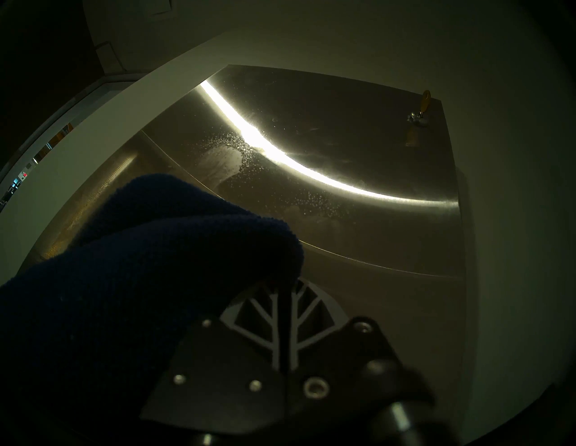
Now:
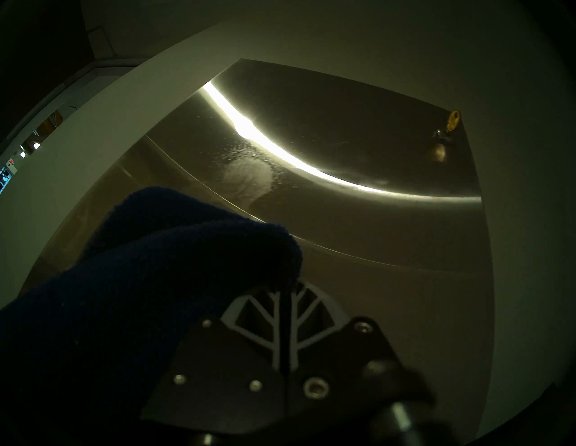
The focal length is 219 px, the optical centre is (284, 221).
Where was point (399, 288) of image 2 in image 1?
[353, 254]
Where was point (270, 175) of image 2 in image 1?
[239, 159]
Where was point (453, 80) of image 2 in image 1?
[445, 73]
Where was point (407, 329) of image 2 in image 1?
[358, 292]
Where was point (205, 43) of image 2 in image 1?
[203, 54]
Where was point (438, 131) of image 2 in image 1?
[412, 115]
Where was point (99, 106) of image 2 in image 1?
[104, 115]
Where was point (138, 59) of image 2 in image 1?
[146, 74]
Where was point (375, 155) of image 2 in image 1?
[343, 139]
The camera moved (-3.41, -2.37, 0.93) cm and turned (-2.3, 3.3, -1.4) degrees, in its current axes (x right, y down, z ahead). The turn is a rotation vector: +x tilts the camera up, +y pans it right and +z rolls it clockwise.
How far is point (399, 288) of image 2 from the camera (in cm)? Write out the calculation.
Same point in image 1: (353, 254)
Lens distortion: too large to triangulate
Depth by eye ~ 12.1 cm
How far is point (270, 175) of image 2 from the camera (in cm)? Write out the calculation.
Same point in image 1: (239, 159)
Lens distortion: small
With the camera's turn undone = (239, 159) rotated by (2.3, -3.3, 1.4) degrees = (227, 147)
Disparity in x = 227 - 270 = -43 px
Pixels from centre = 227 - 284 = -57 px
Depth = (focal length * move right - pixels from centre * move ahead) / disparity = (219 * (-3.41) - (-57) * 0.93) / (-43) = (-746.79 - (-53.01)) / (-43) = -693.78 / (-43) = 16.1 cm
